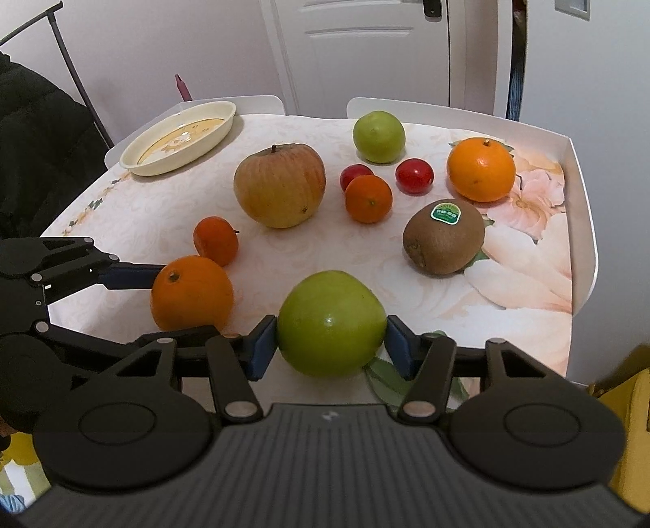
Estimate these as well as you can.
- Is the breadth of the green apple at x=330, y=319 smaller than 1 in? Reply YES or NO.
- NO
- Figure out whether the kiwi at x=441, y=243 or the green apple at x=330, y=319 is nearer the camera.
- Should be the green apple.
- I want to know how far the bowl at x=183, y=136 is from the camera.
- 0.440 m or so.
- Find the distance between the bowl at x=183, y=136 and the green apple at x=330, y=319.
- Estimated: 0.457 m.
